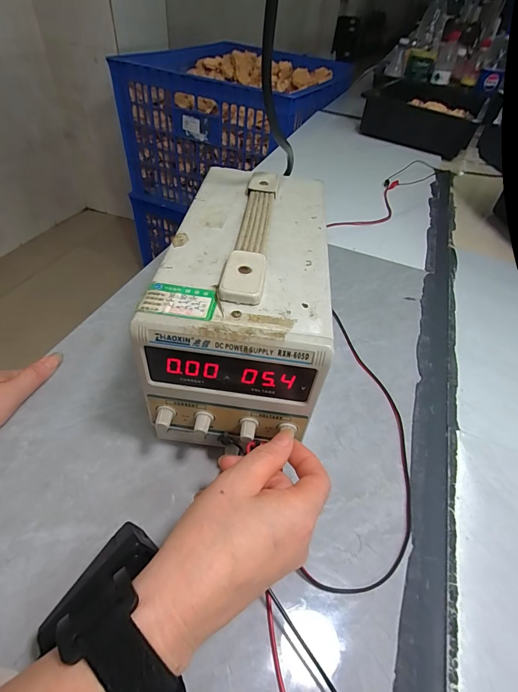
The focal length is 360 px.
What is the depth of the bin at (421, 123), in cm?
103.7
